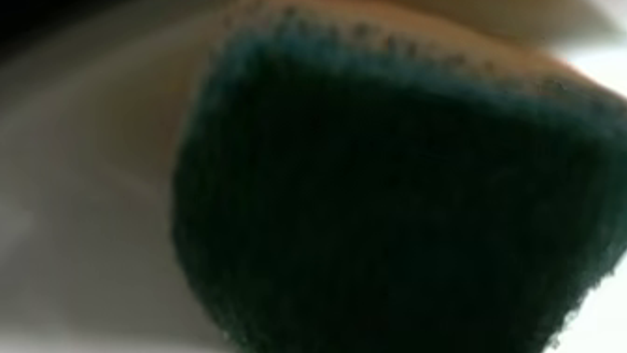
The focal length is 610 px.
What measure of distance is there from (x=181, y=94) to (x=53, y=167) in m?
0.021

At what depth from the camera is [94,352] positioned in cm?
10.2

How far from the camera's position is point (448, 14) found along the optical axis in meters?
0.087

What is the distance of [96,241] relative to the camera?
0.312ft

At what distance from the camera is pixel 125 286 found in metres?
0.098

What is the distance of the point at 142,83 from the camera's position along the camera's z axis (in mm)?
85

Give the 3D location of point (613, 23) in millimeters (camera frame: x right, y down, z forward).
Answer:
(47, -24, 91)

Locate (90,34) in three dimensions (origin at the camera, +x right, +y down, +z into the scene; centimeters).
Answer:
(-2.8, -1.8, 8.2)

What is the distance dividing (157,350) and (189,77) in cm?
4.7

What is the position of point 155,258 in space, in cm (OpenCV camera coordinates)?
(-2.4, 1.3, 9.7)

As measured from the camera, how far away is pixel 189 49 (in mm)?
83

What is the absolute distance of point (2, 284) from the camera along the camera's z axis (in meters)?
0.096

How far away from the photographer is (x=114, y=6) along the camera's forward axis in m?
0.081

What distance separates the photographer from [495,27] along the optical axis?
8.9 centimetres
